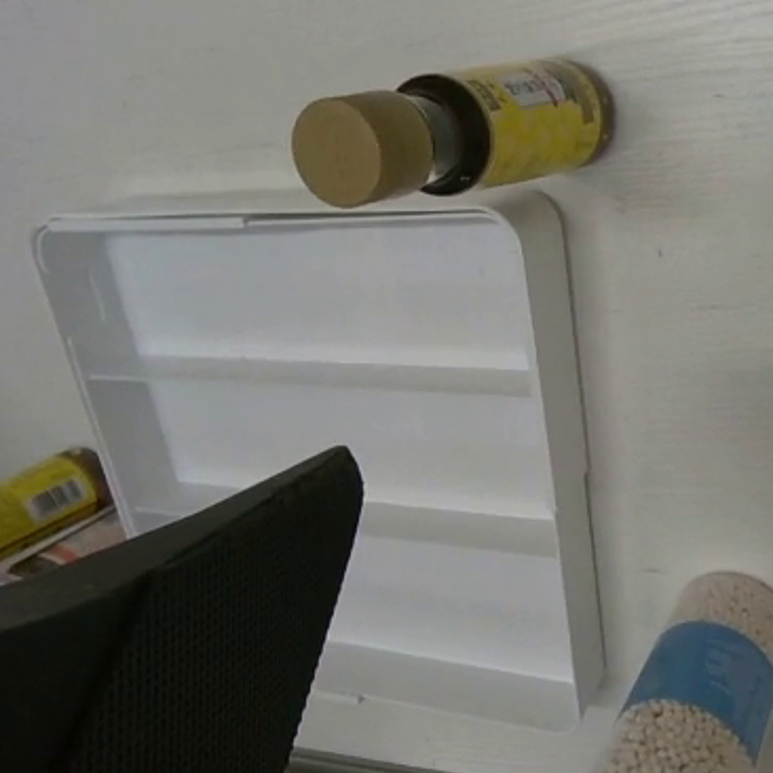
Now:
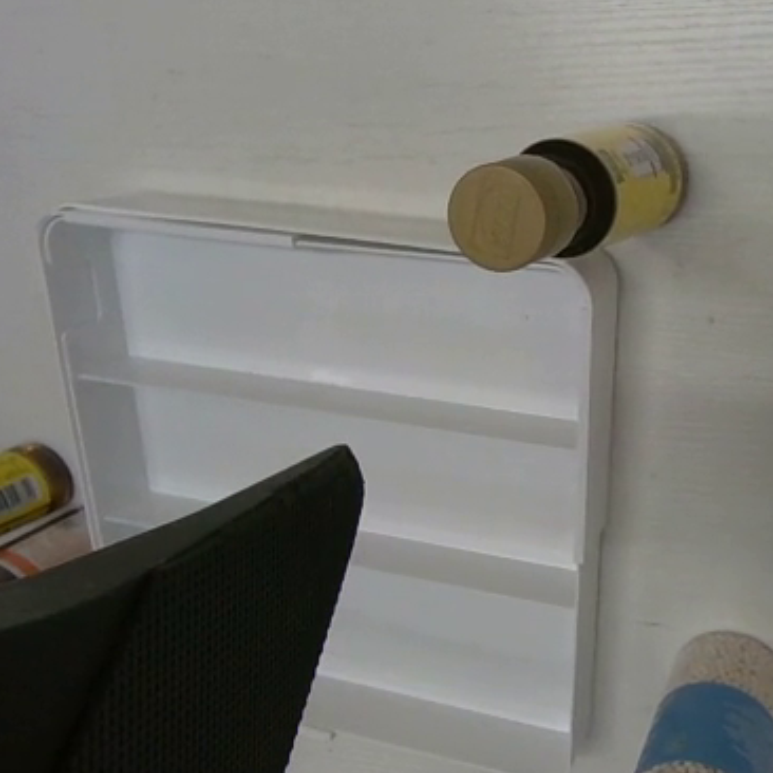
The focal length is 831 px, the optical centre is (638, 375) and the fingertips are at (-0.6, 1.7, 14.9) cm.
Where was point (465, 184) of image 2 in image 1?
[303, 122]
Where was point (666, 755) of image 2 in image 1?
[644, 694]
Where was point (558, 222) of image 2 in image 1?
[402, 151]
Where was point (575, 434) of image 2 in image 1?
[529, 383]
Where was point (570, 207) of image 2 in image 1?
[419, 136]
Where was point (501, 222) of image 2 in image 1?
[342, 157]
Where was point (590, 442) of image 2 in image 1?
[544, 390]
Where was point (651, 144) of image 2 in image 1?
[554, 74]
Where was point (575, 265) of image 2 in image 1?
[499, 209]
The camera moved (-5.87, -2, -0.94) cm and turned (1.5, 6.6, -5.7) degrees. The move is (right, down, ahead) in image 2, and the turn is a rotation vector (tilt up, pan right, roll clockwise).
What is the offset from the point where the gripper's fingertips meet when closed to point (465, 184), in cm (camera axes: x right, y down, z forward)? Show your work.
Match in image 1: (303, 122)
Lens distortion: small
Without the rotation = (303, 122) rotated by (-1.5, -6.6, 5.7) degrees = (217, 94)
Parallax in x = 217 − 465 = -248 px
Pixels from centre = 217 − 638 = -421 px
Depth = (focal length × move right − pixels from centre × move ahead) / parallax = (831 × (-5.87) − (-421) × (-0.94)) / (-248) = (-4877.97 − 395.74) / (-248) = -5273.71 / (-248) = 21.3 cm
Right of the camera = (x − centre x) × depth / focal length = (465 − 638) × 21.3 / 831 = -4.4 cm
Down from the camera = (y − centre y) × depth / focal length = (184 − 375) × 21.3 / 831 = -4.9 cm
Offset = (right, down, depth) − fingertips = (-4.4, -4.9, 21.3) − (-0.6, 1.7, 14.9) = (-3.8, -6.6, 6.4) cm
If I closed now, would that point be between the fingertips? no
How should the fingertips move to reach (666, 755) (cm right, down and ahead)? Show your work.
Match in image 1: (644, 694)
Lens distortion: small
Without the rotation = (644, 694) rotated by (-1.5, -6.6, 5.7) degrees = (514, 716)
Parallax in x = 514 − 666 = -152 px
Pixels from centre = 514 − 638 = -124 px
Depth = (focal length × move right − pixels from centre × move ahead) / parallax = (831 × (-5.87) − (-124) × (-0.94)) / (-152) = (-4877.97 − 116.56) / (-152) = -4994.53 / (-152) = 32.9 cm
Right of the camera = (x − centre x) × depth / focal length = (666 − 638) × 32.9 / 831 = 1.1 cm
Down from the camera = (y − centre y) × depth / focal length = (755 − 375) × 32.9 / 831 = 15.0 cm
Offset = (right, down, depth) − fingertips = (1.1, 15.0, 32.9) − (-0.6, 1.7, 14.9) = (1.7, 13.3, 18.0) cm
If I closed now, would that point be between the fingertips? no
